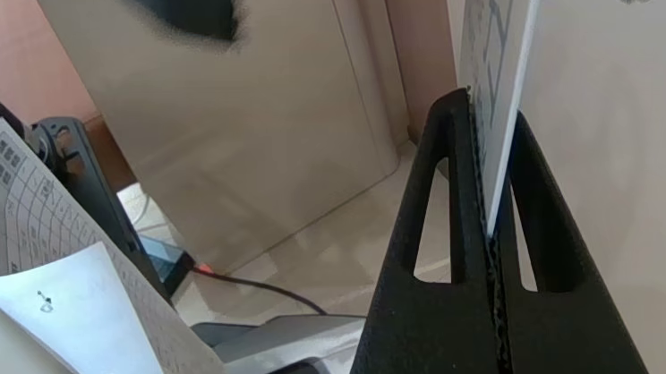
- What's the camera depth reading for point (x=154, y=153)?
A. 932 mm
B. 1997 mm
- A
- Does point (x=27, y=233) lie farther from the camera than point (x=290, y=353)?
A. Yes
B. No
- B
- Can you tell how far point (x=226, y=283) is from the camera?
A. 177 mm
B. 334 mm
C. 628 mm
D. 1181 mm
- D
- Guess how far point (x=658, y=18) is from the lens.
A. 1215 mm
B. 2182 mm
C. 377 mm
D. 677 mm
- C
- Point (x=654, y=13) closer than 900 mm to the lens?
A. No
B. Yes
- B
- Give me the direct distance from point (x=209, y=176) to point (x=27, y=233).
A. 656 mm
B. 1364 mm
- A
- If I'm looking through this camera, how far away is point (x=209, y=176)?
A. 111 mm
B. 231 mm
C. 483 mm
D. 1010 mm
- D
